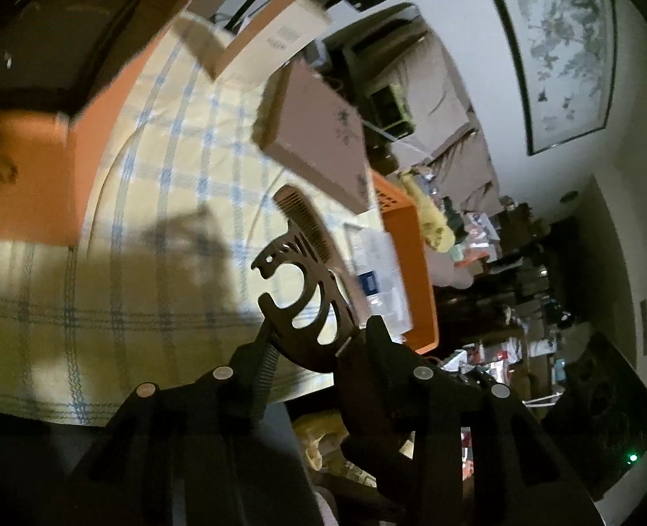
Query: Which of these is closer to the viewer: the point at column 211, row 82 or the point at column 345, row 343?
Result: point at column 345, row 343
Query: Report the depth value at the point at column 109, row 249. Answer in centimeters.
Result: 11.0
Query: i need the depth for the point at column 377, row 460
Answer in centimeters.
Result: 8.1
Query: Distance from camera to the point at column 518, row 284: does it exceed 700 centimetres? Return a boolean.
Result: False
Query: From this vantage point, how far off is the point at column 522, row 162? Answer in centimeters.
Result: 170.8
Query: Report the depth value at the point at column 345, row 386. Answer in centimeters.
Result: 11.0
